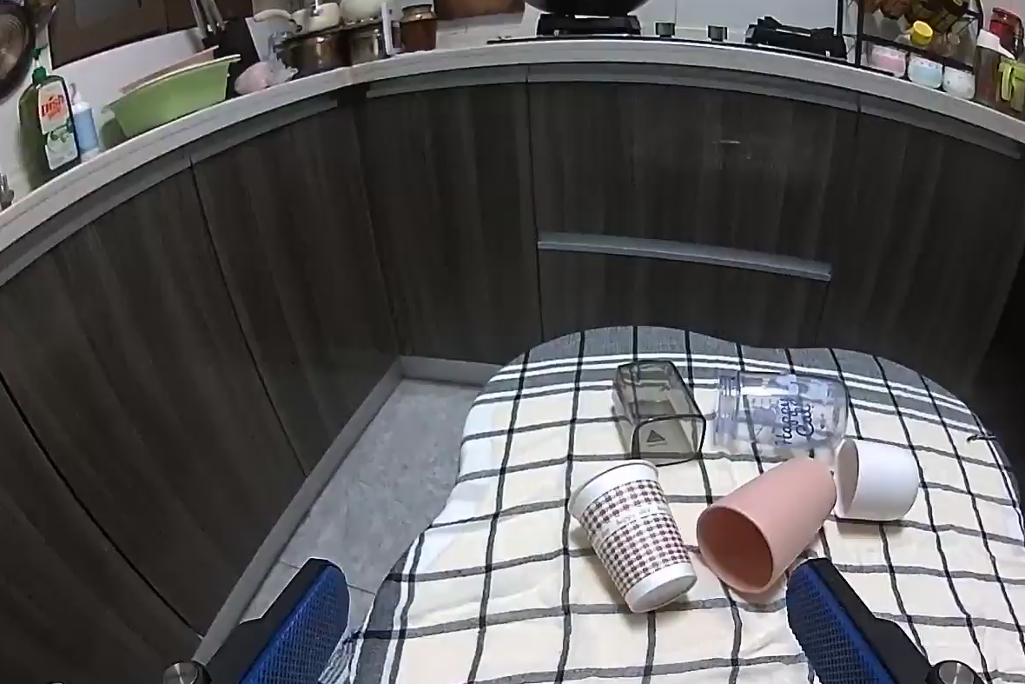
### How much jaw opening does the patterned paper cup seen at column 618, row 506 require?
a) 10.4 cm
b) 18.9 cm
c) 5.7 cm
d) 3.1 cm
c

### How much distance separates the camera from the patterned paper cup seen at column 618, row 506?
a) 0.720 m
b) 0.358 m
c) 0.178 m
b

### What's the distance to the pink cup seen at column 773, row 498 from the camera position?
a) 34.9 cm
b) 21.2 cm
a

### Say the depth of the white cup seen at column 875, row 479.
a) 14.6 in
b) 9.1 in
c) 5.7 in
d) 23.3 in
a

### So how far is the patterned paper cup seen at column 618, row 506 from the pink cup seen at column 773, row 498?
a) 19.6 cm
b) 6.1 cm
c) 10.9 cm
c

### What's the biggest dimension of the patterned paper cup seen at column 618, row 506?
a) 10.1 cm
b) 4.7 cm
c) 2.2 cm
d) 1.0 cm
a

